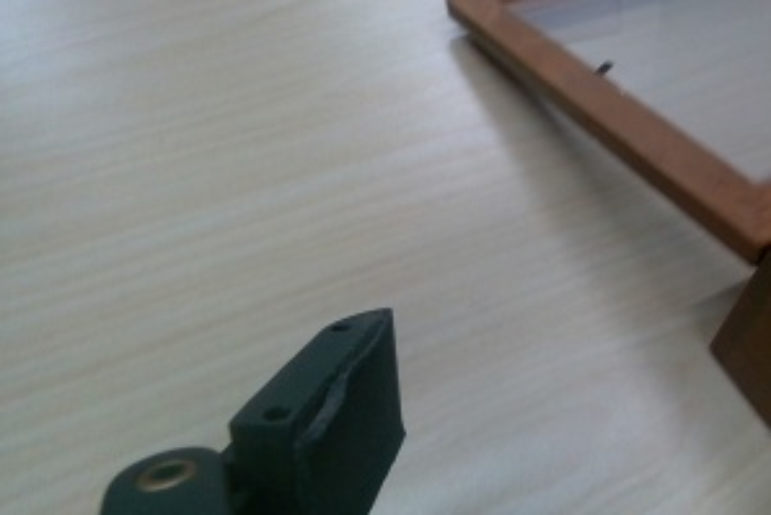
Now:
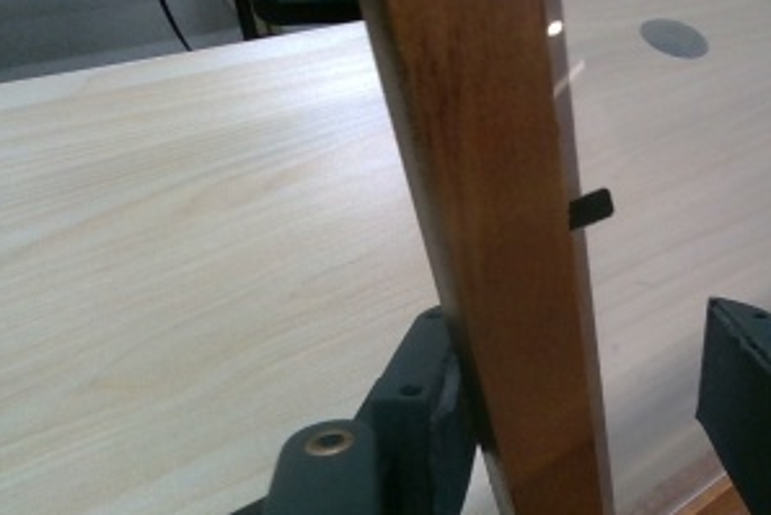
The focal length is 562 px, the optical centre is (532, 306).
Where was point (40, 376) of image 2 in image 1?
[291, 88]
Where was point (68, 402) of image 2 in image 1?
[313, 105]
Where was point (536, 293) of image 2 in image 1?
moved
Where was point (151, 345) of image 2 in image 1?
[370, 75]
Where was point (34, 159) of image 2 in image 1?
out of view
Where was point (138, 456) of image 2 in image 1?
[367, 140]
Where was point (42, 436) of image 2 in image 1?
[298, 123]
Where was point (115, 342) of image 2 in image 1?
[342, 72]
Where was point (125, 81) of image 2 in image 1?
out of view
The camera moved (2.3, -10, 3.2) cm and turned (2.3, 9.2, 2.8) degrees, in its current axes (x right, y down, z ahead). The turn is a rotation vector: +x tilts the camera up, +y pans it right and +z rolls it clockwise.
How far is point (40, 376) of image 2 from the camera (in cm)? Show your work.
Match in image 1: (291, 88)
Lens distortion: small
With the camera's turn undone = (291, 88) rotated by (-2.3, -9.2, -2.8) degrees = (169, 111)
Parallax in y = 111 - 376 = -265 px
Pixels from centre = 111 - 306 = -195 px
Depth = (focal length * move down - pixels from centre * move ahead) / parallax = (562 * (-10) - (-195) * 3.2) / (-265) = (-5620 - (-624)) / (-265) = -4996 / (-265) = 18.9 cm
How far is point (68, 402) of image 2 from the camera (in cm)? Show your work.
Match in image 1: (313, 105)
Lens distortion: small
With the camera's turn undone = (313, 105) rotated by (-2.3, -9.2, -2.8) degrees = (195, 129)
Parallax in y = 129 - 402 = -273 px
Pixels from centre = 129 - 306 = -177 px
Depth = (focal length * move down - pixels from centre * move ahead) / parallax = (562 * (-10) - (-177) * 3.2) / (-273) = (-5620 - (-566.4)) / (-273) = -5053.6 / (-273) = 18.5 cm
